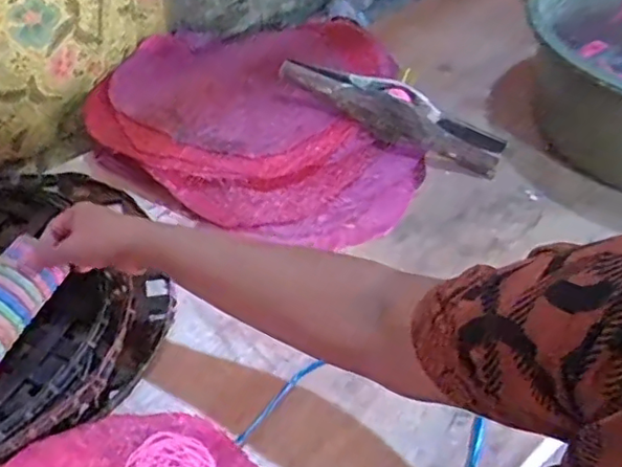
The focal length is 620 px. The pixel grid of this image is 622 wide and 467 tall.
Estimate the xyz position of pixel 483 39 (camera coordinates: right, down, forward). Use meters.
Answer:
(0.322, -0.366, 1.188)

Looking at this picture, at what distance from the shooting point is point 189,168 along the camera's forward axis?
0.786 metres

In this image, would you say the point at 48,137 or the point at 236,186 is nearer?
the point at 236,186

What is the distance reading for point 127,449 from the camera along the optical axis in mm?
560

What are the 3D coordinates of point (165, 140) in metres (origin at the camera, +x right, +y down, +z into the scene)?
(-0.191, -0.122, 0.802)

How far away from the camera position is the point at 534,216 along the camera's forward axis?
81.8cm

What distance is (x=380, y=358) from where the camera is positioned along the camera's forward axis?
47.7cm

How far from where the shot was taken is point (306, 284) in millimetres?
504

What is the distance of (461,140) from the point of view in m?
0.868

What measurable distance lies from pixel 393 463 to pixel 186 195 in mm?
399

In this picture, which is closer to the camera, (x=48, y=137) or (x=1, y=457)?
(x=1, y=457)

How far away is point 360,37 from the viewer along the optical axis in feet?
3.307

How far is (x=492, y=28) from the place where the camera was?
46.54 inches

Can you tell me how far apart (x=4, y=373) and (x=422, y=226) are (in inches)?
19.67

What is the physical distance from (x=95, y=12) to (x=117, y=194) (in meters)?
0.264

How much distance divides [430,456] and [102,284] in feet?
1.207

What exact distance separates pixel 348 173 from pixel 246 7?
0.527 m

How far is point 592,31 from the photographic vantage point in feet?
3.203

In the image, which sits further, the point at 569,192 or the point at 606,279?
the point at 569,192

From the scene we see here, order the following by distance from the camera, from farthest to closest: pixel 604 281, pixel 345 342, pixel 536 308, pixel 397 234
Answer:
pixel 397 234 → pixel 345 342 → pixel 536 308 → pixel 604 281

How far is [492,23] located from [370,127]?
1.559 feet

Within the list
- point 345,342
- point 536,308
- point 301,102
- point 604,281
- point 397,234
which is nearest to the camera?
point 604,281

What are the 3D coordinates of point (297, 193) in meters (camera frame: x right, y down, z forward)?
(-0.018, -0.053, 0.811)
